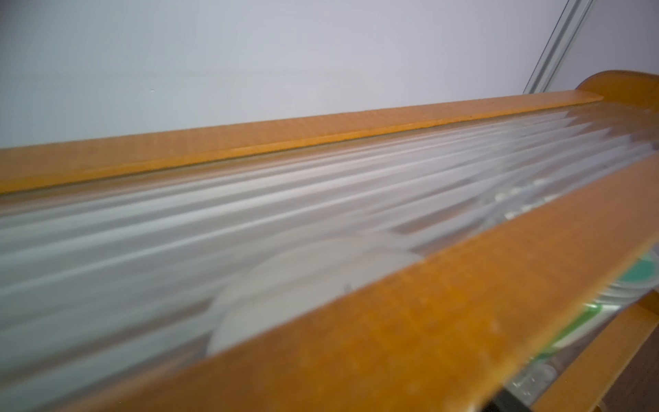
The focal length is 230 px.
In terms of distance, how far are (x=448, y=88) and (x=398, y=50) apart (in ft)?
0.433

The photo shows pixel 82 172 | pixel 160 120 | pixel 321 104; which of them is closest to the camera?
pixel 82 172

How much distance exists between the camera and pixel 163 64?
0.673 feet

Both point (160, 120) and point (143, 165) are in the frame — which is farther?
point (160, 120)

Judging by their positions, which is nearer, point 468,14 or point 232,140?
point 232,140

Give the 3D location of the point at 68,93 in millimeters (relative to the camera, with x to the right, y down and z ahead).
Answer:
(-212, -99, 188)

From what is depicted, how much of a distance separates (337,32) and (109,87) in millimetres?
225

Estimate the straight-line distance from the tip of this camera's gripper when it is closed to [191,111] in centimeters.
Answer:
25.1

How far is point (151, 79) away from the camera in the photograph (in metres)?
0.207

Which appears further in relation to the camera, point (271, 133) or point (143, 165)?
point (271, 133)

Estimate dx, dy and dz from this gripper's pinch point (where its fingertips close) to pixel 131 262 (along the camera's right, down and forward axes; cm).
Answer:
(-5.2, -4.1, -3.5)

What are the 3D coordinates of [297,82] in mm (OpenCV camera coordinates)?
(-37, -151, 267)

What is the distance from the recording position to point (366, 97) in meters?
0.319

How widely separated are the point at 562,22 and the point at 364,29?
0.431 metres

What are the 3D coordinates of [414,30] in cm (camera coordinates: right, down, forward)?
(11.0, -23.3, 29.9)

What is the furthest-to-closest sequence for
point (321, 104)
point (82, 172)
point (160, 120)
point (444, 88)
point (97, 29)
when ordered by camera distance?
1. point (444, 88)
2. point (321, 104)
3. point (160, 120)
4. point (97, 29)
5. point (82, 172)

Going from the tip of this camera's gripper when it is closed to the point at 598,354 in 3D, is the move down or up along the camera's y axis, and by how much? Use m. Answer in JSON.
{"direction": "down", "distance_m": 0.039}

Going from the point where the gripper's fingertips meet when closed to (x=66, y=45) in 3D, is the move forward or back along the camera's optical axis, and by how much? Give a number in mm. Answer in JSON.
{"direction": "forward", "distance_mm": 80}

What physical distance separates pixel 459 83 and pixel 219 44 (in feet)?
1.210

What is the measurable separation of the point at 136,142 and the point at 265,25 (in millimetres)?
215

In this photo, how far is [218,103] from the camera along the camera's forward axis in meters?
0.241

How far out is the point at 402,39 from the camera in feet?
0.976

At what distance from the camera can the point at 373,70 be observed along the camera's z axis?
302 mm

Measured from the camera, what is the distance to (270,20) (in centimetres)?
22.4

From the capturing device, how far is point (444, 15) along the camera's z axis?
0.308m

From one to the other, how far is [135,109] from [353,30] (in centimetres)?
23.8

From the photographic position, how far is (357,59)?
0.935ft
